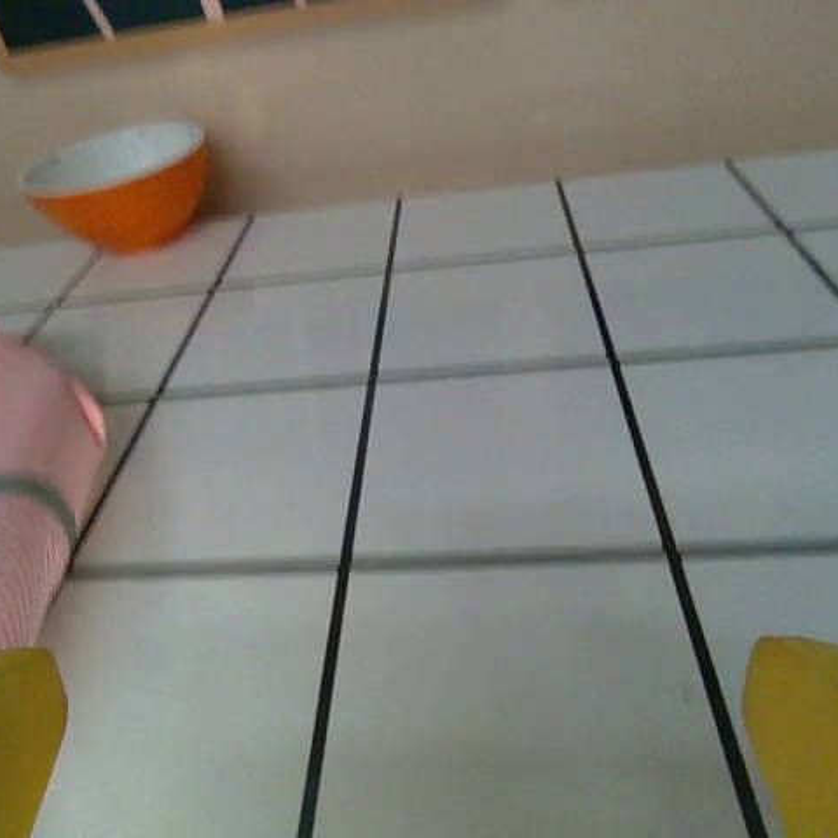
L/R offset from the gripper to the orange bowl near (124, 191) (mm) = left: 149
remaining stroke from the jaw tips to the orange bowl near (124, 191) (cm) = 34
